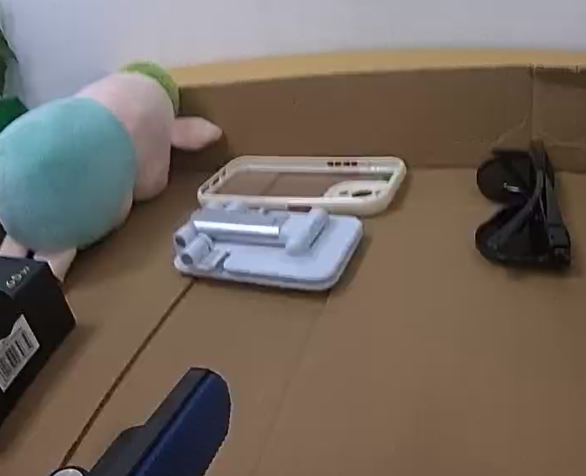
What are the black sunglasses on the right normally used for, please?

Shielding eyes from sunlight

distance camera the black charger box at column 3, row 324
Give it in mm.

227 mm

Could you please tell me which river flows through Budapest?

The Danube flows through Budapest.

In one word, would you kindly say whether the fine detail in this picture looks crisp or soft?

Soft

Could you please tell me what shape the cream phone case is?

It is a rectangle with rounded corners.

